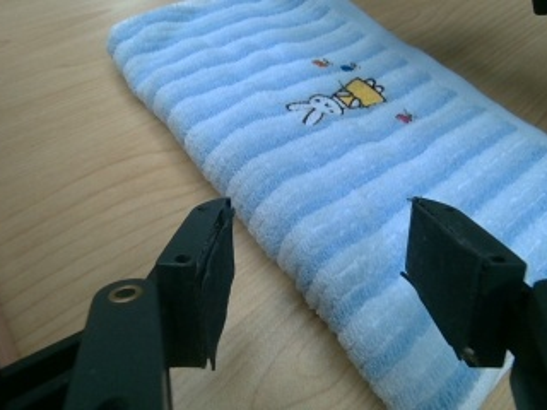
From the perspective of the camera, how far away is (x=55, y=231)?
0.162 m

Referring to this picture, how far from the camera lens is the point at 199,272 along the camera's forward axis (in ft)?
0.236

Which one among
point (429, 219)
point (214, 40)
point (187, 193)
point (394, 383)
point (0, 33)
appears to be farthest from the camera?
point (0, 33)

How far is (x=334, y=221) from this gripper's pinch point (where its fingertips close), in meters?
0.035

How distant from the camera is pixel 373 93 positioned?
20.3 centimetres

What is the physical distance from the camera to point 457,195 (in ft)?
0.536

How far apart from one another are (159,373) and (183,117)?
0.491ft

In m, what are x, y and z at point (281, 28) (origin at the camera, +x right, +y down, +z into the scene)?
(0.005, -0.113, 0.237)

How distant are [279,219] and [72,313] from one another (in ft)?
0.281

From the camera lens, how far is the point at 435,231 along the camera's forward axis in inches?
3.40

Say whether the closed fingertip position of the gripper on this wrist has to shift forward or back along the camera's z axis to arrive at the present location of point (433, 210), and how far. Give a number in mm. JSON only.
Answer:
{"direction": "back", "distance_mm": 22}

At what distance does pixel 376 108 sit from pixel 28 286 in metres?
0.179

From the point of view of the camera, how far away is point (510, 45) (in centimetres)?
25.6

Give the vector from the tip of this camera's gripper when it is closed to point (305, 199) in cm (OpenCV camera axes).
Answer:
(0.1, -1.0, 3.8)

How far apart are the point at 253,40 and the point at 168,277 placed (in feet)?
0.634

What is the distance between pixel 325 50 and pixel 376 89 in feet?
0.146

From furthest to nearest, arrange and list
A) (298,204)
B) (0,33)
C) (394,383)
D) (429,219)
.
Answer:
(0,33)
(298,204)
(394,383)
(429,219)

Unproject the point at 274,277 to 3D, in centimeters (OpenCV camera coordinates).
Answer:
(0.0, 2.9, 15.0)

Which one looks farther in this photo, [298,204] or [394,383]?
[298,204]

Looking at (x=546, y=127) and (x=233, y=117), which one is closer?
(x=233, y=117)

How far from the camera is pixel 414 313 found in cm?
12.8

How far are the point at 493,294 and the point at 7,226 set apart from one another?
18.4 centimetres

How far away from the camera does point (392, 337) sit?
12.4 centimetres

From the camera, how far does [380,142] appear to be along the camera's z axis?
0.179 meters

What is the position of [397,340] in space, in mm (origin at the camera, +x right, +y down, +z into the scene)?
(42, 46, 123)

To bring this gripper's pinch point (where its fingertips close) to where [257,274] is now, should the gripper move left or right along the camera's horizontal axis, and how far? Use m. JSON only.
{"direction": "left", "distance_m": 0.019}

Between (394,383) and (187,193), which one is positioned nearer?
(394,383)
